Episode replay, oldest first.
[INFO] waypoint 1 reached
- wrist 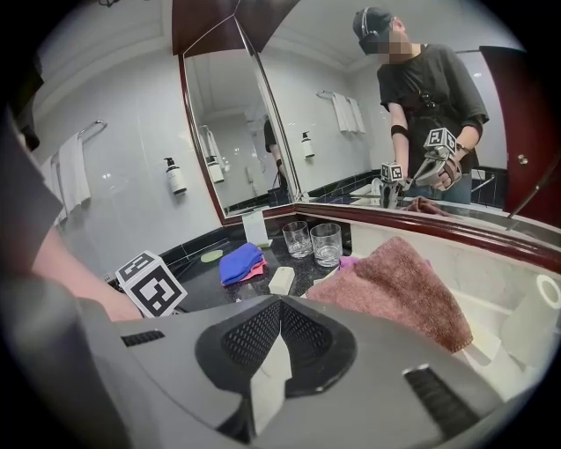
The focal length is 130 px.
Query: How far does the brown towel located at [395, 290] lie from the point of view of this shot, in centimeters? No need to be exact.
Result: Roughly 11 cm.
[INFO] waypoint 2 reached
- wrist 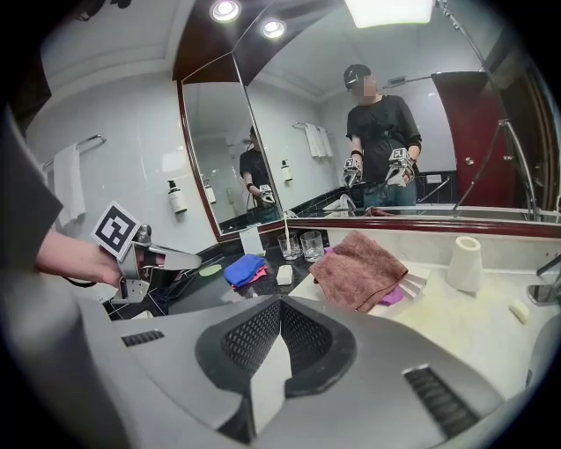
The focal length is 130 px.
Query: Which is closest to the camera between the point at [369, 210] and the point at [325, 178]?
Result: The point at [369, 210].
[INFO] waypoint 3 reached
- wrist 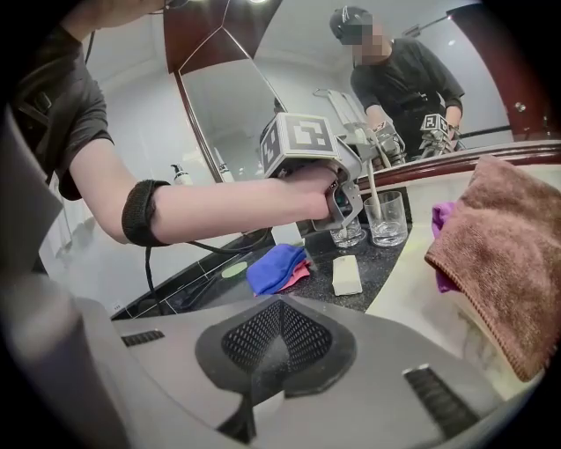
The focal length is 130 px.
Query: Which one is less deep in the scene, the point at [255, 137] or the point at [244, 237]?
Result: The point at [244, 237].
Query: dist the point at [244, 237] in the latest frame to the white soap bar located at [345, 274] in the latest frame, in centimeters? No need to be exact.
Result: Roughly 48 cm.
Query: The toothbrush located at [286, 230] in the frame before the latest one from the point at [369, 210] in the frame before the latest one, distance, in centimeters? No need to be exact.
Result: Roughly 33 cm.
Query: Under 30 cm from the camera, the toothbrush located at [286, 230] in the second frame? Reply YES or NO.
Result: NO.
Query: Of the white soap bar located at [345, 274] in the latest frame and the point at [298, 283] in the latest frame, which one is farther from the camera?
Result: The point at [298, 283] in the latest frame.
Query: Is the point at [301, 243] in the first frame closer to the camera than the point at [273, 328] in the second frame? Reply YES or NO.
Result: NO.
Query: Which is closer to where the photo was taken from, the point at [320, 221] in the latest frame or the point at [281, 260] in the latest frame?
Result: The point at [320, 221] in the latest frame.
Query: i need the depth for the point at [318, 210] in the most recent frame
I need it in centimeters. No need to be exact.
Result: Roughly 17 cm.
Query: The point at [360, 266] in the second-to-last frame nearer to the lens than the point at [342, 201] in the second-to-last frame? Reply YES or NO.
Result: YES.
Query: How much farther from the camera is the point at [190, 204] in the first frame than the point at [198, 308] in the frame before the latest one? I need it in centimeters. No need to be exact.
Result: 20 cm.
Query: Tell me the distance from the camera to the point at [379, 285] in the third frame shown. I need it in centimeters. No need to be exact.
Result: Roughly 16 cm.
